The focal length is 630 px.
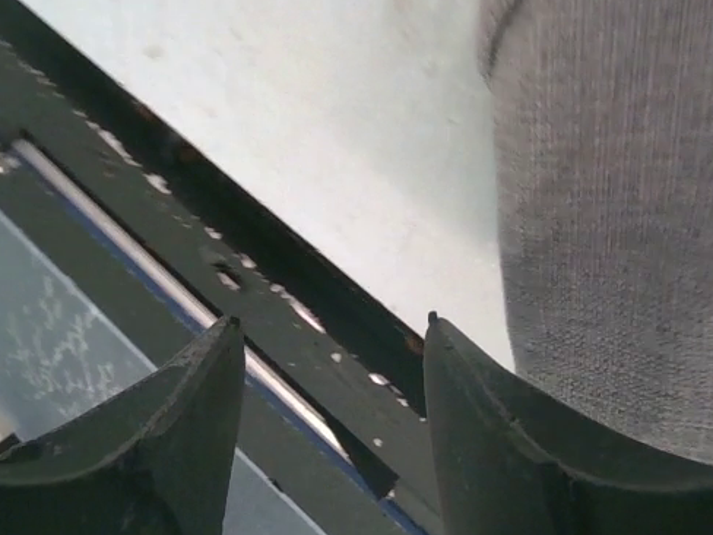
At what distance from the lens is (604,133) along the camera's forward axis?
131mm

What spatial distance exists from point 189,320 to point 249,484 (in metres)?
0.106

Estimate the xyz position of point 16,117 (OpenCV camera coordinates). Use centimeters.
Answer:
(-15.6, -6.9, 28.3)

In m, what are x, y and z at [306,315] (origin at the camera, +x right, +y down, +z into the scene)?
(-0.018, 0.017, 0.225)

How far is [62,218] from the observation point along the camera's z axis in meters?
0.301

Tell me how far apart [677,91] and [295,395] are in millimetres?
183

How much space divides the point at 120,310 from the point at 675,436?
0.826 ft

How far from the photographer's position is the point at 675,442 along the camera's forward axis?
0.160 meters

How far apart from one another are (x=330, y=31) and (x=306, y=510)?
0.227m

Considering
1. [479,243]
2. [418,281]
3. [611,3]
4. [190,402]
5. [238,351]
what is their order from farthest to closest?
[418,281]
[479,243]
[238,351]
[611,3]
[190,402]

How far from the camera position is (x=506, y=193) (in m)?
0.152

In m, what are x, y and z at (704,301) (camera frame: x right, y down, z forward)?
(0.075, 0.007, 0.136)

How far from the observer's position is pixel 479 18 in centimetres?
13.4

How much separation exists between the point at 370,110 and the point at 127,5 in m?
0.096

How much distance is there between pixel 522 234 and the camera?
0.155 m

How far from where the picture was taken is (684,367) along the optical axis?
14.7 cm

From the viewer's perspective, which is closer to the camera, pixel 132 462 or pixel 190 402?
pixel 132 462

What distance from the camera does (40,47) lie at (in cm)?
24.6

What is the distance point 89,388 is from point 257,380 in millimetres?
195

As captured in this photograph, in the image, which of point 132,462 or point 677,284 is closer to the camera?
point 132,462

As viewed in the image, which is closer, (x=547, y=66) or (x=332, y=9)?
(x=547, y=66)

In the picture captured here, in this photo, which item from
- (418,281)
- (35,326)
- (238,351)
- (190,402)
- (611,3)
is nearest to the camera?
(190,402)

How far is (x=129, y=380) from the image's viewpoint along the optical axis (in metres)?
0.357
